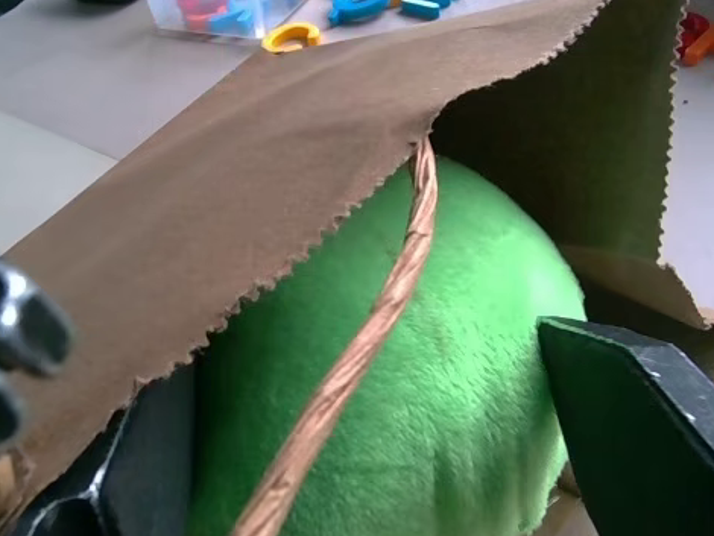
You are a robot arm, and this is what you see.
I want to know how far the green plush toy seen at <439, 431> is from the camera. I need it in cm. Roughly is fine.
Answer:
8
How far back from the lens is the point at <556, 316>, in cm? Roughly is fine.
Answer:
10
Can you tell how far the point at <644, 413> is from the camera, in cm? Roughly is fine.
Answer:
7
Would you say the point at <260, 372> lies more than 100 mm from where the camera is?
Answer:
Nope
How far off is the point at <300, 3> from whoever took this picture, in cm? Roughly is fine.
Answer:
47
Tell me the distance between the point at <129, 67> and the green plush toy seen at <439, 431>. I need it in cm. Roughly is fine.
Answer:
44
